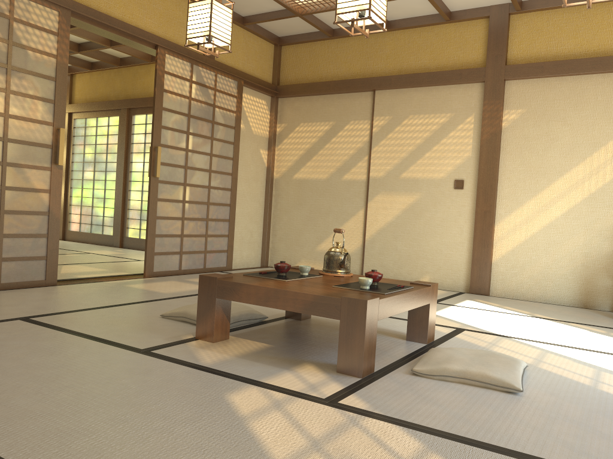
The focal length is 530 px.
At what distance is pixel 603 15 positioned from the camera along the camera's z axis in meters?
5.01

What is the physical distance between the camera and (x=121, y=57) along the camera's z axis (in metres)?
8.43

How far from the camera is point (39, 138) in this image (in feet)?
13.7

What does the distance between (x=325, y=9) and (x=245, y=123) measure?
1658mm

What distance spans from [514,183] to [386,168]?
4.68ft

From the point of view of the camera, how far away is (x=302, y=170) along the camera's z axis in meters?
6.78

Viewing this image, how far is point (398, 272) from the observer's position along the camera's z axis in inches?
239

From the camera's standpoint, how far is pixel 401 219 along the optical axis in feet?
19.8

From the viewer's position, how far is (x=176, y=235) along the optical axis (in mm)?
5521

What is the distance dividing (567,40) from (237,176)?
12.5 ft

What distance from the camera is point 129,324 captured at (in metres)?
3.12

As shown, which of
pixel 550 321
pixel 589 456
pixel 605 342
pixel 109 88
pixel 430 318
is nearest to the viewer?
pixel 589 456

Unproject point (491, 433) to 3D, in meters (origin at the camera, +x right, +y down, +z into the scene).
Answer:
(0.63, 0.70, 1.82)

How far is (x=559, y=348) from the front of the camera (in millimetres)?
3220

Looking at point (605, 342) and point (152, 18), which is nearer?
point (605, 342)

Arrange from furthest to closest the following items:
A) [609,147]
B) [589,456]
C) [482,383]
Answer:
[609,147]
[482,383]
[589,456]

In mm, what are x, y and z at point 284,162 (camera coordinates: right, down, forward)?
(-285, -871, 6924)

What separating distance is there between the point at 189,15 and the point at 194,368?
8.06ft

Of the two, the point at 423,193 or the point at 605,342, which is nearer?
the point at 605,342

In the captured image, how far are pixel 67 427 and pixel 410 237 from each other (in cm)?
477

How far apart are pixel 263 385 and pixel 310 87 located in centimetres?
506

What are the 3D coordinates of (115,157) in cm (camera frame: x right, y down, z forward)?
(-311, -118, 866)

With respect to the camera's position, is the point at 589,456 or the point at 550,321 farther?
the point at 550,321
